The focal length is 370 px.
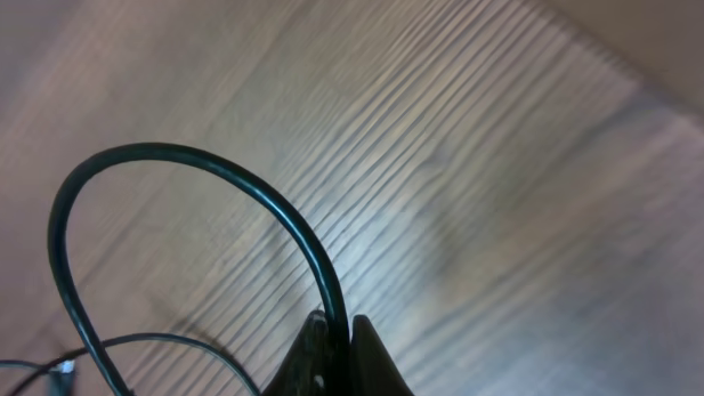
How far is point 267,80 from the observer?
27.6 centimetres

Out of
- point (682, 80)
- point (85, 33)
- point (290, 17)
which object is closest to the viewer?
point (682, 80)

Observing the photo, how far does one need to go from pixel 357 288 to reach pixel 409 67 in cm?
15.7

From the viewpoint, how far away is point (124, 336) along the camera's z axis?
11.47 inches

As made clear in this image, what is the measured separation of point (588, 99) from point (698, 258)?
11.3cm

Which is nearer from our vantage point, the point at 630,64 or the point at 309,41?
the point at 630,64

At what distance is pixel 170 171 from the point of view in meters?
0.288

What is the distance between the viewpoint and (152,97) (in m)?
0.294

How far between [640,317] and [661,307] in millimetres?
13

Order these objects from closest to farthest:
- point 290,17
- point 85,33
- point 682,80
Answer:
1. point 682,80
2. point 290,17
3. point 85,33

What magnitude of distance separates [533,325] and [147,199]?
29.5 cm

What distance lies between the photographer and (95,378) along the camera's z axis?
0.968 ft

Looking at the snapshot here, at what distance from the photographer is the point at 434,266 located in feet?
0.813

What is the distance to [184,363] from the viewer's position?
0.280m

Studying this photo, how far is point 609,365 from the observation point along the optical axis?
0.741 ft

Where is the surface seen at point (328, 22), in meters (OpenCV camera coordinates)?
(-0.017, -0.128, 0.268)

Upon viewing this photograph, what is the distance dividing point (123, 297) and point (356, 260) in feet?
0.632

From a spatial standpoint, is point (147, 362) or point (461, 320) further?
point (147, 362)

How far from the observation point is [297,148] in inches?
10.60

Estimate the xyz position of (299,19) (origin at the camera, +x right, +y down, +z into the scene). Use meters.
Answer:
(-0.039, -0.132, 0.273)

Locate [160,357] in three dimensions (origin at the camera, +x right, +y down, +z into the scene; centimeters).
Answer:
(-14.9, 12.4, 28.4)

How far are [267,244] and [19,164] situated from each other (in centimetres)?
24.1

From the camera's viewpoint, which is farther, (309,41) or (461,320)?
(309,41)
